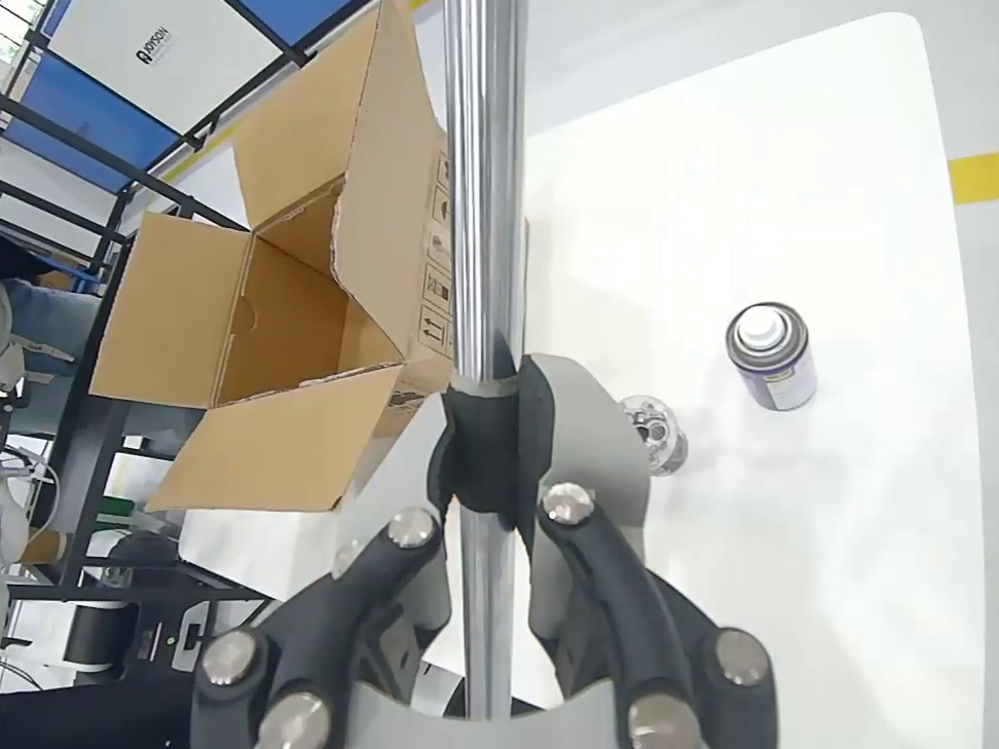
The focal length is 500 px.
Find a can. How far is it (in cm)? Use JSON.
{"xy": [771, 357], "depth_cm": 28.4}
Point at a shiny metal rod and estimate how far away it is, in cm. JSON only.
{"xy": [483, 135], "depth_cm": 9.9}
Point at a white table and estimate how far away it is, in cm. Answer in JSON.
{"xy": [787, 167], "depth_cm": 40.4}
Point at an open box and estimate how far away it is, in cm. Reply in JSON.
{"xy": [293, 313], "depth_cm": 63.4}
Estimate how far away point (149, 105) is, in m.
3.10
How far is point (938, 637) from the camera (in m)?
0.28
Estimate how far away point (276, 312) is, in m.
0.61
